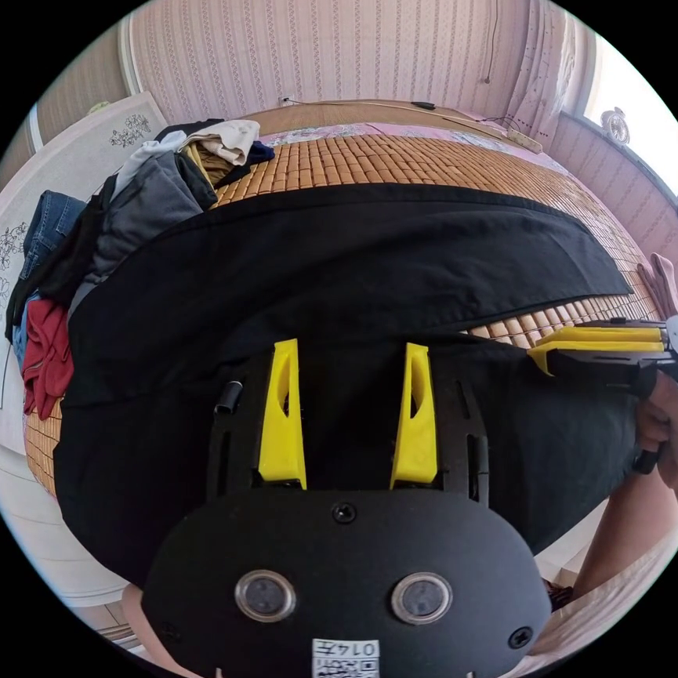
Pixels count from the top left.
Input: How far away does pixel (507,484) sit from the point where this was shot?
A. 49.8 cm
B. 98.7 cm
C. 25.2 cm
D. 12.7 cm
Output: D.
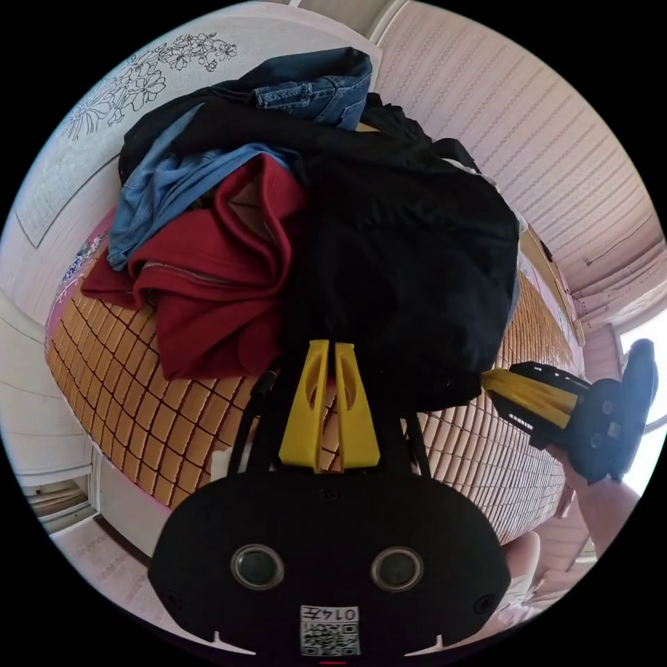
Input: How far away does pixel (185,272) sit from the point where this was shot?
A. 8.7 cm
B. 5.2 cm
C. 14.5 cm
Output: C.
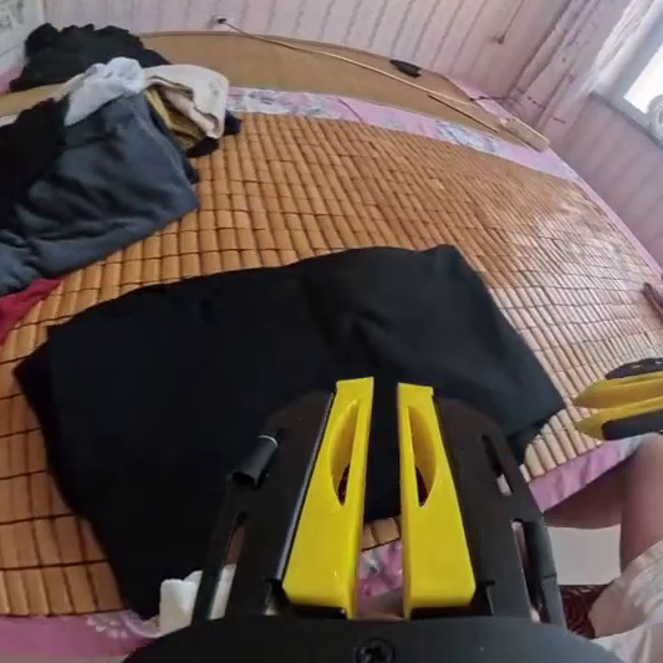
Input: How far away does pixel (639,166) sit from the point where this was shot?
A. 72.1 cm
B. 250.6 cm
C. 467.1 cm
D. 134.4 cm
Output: D.
